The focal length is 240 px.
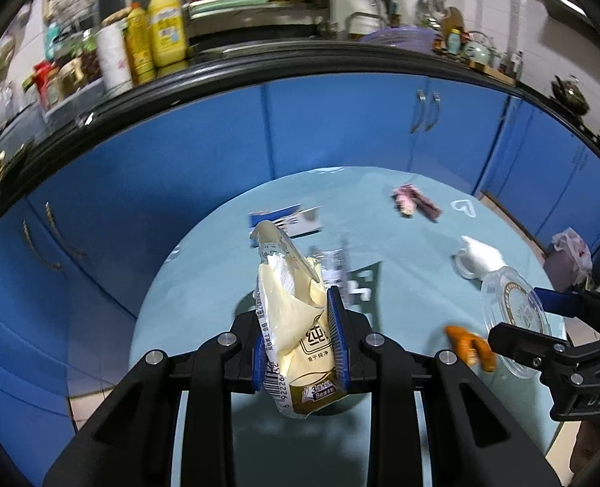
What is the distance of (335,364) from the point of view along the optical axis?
85 mm

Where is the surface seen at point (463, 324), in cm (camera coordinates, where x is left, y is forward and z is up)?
(-17.1, 20.0, -8.6)

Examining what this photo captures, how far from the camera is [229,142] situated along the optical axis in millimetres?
300

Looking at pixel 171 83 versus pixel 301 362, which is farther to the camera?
pixel 171 83

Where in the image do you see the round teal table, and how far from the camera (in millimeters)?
(208, 268), 262 millimeters

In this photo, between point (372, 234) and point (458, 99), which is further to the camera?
point (458, 99)

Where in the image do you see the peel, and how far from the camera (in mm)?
[468, 346], 172 mm

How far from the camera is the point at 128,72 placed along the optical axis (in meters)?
0.37

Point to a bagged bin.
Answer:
[568, 256]

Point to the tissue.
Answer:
(482,256)

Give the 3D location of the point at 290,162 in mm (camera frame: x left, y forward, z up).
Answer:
(16, 379, 132)

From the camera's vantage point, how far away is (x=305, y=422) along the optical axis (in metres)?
0.16

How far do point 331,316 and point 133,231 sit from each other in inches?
13.34

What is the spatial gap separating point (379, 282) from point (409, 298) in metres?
0.04

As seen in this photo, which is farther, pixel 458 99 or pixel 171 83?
pixel 458 99

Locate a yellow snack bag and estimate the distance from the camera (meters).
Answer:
(292, 299), 0.090 meters

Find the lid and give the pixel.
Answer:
[513, 315]

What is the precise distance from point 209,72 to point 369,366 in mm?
315

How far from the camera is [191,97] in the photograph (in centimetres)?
23.0

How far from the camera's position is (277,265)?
0.309ft

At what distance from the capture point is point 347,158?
0.44 meters

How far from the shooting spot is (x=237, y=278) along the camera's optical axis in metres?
0.25

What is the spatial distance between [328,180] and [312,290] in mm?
288
